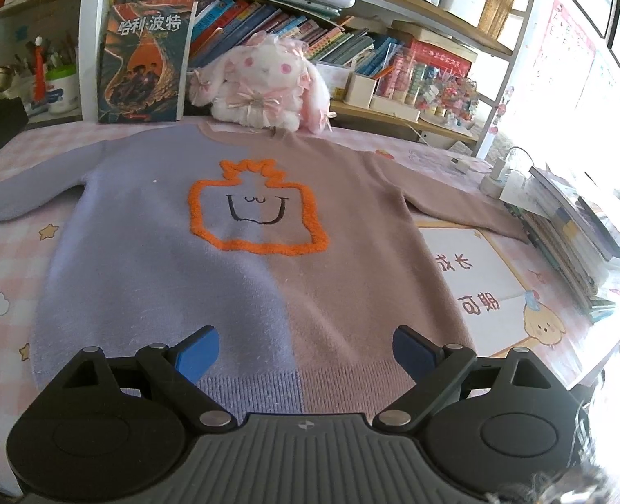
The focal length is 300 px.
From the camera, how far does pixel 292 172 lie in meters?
0.39

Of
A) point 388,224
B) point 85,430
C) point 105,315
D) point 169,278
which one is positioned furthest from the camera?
point 388,224

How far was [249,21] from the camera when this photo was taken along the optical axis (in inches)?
18.41

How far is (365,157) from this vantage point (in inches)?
18.75

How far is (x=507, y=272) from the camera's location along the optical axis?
0.35 meters

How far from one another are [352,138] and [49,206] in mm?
513

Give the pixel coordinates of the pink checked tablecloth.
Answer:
(12, 312)

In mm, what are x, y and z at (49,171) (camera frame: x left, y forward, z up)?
(351, 289, 111)

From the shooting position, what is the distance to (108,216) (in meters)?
0.26

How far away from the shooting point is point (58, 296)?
17.9 centimetres

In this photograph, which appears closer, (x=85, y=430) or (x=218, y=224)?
(x=85, y=430)

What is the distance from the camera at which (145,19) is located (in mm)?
342

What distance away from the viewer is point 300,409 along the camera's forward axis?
17.3 centimetres

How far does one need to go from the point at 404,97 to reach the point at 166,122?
0.52 meters

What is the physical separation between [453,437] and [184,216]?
0.29 metres

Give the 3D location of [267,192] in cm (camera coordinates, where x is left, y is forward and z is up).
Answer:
(4.7, 33.9, 6.8)

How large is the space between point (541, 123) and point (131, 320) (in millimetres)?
1582
